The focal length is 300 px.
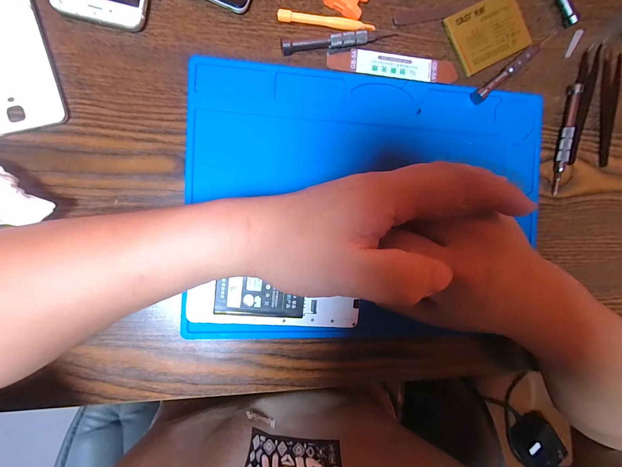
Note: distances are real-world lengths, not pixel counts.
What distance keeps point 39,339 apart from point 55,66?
20.3 cm

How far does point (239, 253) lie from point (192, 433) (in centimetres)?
19.6

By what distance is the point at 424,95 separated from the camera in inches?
10.48

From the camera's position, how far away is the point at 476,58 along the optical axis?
0.272 m

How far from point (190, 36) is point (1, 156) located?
0.558 ft

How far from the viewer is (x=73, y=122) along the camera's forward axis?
0.752 ft

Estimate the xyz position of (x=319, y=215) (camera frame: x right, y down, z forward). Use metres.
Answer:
(0.004, -0.009, 0.153)

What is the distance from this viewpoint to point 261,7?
248 mm

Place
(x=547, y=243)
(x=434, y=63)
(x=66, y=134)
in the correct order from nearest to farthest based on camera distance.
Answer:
(x=66, y=134), (x=434, y=63), (x=547, y=243)

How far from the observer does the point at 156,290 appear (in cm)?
17.3

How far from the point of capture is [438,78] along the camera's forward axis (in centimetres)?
26.7

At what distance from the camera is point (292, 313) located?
0.249 metres

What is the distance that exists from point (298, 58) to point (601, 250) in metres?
0.350

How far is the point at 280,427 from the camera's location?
290mm

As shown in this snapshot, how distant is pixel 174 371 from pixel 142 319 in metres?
0.050

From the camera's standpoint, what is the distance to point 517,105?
28.0 centimetres

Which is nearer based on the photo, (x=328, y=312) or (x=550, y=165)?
(x=328, y=312)

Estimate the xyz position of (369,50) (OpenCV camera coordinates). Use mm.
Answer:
(52, -161, 261)

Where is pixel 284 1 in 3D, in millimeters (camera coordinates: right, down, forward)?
(-22, -196, 250)

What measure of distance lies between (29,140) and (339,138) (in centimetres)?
24.1

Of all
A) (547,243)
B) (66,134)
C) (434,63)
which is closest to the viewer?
(66,134)

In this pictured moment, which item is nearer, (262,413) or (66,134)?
(66,134)

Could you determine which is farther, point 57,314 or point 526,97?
point 526,97
